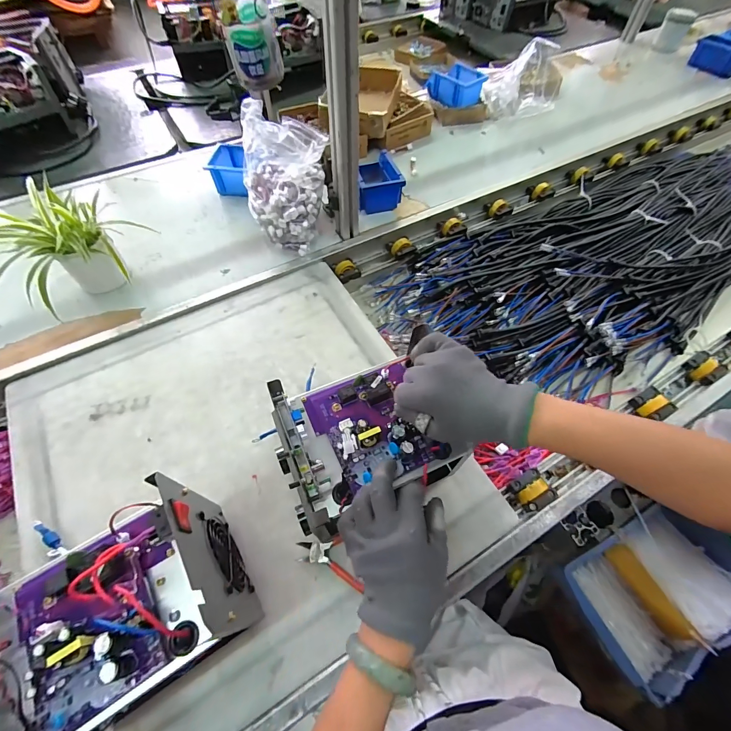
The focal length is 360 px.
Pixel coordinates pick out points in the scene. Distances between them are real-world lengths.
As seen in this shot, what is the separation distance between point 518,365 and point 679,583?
1.279ft

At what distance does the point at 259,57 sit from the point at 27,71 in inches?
34.14

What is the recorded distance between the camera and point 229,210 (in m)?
0.841

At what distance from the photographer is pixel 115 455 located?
547mm

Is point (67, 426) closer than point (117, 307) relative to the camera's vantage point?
Yes

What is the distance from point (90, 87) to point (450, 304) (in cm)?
129.9

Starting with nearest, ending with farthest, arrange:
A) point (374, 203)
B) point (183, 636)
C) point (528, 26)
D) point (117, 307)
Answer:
point (183, 636), point (117, 307), point (374, 203), point (528, 26)

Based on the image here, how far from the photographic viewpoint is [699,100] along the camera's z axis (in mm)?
1241

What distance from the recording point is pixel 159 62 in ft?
3.916

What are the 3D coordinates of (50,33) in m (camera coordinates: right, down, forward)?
(-0.860, -0.905, 0.980)

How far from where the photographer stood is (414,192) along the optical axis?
0.882 m

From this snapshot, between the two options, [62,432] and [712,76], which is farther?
[712,76]

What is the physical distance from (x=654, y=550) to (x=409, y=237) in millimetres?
736

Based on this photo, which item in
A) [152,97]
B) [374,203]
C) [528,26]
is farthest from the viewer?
[528,26]

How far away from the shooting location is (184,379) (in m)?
0.617

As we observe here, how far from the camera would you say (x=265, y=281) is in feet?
2.379

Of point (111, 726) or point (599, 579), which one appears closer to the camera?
point (111, 726)

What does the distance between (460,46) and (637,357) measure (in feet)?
4.649

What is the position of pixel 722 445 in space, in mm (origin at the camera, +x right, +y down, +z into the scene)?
(267, 60, 268)

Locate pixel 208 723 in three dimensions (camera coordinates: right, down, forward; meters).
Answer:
(-0.173, 0.394, 0.396)

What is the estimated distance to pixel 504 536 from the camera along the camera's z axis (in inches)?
19.25

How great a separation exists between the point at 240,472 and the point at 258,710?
0.895ft

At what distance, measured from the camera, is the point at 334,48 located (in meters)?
0.504
